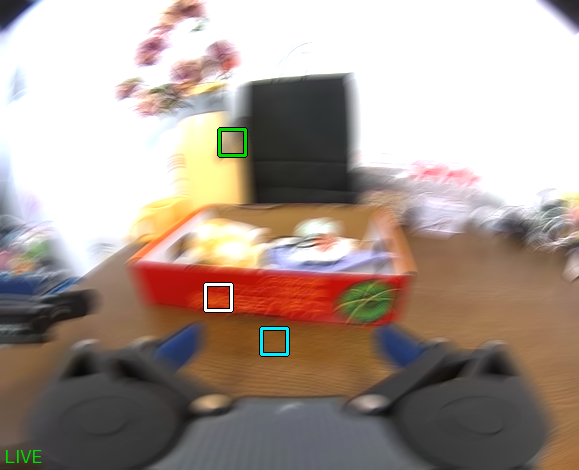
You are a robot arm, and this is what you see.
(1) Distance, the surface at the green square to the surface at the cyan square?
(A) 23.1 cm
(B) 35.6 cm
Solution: B
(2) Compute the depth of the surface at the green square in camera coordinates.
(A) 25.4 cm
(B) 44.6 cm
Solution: B
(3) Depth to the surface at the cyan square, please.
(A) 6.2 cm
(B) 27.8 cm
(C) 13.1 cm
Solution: B
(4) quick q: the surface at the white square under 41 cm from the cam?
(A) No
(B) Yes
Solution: B
